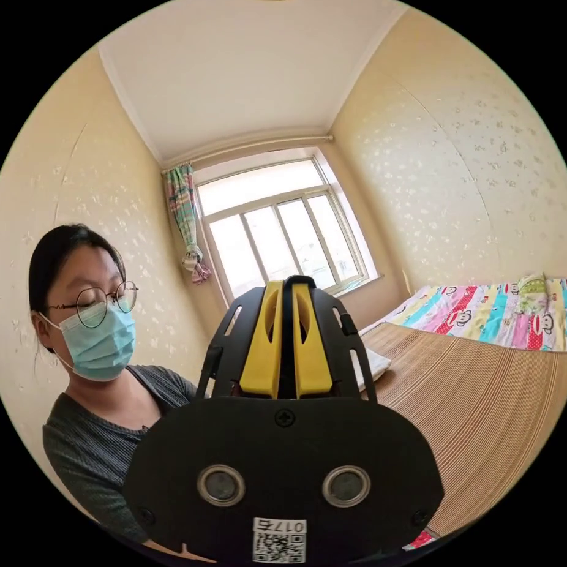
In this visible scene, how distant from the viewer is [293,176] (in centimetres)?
232.5

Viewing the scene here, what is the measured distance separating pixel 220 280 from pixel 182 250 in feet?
1.98

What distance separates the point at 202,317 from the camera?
1860 mm

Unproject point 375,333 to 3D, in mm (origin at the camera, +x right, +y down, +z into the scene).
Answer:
(840, 452, 1392)

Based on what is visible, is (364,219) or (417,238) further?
(364,219)

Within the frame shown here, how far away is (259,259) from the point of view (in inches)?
84.56

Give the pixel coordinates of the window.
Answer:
(277, 231)

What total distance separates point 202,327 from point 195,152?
91.84 inches

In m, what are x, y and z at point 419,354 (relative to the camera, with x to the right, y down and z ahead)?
(0.889, 0.460, 0.856)

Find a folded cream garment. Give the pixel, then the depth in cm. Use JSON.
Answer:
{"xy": [373, 361], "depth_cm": 94.7}

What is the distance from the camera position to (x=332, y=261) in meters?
2.31

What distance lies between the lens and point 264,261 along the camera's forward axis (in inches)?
85.10

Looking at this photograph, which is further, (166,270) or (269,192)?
(269,192)

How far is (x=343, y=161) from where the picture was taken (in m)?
2.16

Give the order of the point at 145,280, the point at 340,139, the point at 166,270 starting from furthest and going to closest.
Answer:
the point at 340,139, the point at 166,270, the point at 145,280

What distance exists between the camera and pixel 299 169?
234.5 cm

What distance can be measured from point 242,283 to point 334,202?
69.79 inches

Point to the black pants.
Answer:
(288,348)

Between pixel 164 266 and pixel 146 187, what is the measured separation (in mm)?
902

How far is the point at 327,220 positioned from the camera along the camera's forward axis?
7.754 ft

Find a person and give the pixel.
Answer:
[95, 354]
